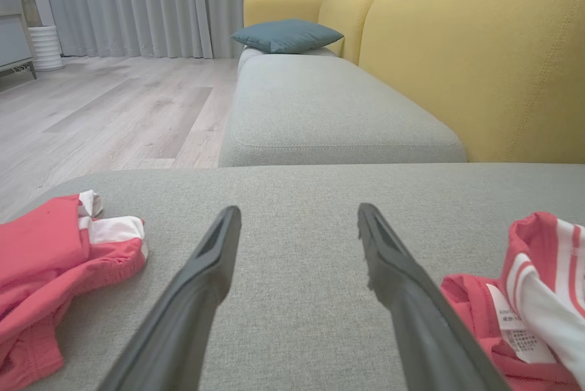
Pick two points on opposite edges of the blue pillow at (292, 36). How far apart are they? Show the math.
Real span ≈ 65.6 cm
Edges: (231, 36), (343, 36)
Apparent span = 343 - 231 = 112 px
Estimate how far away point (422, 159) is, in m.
0.650
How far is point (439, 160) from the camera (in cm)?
66.0
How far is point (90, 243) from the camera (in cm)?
25.2
